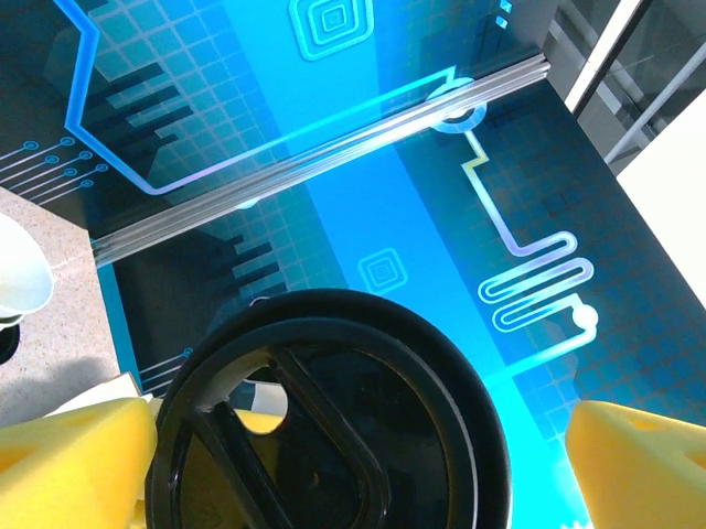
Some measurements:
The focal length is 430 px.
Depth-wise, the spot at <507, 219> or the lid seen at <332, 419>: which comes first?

Looks like the lid seen at <332, 419>.

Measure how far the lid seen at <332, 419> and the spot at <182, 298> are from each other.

They're about 0.786m apart.

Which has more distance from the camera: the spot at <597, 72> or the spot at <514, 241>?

I think the spot at <597, 72>.

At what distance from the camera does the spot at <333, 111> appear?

Depth: 0.767m.

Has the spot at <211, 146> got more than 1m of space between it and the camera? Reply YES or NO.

NO

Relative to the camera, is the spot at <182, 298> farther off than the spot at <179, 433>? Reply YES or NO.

YES

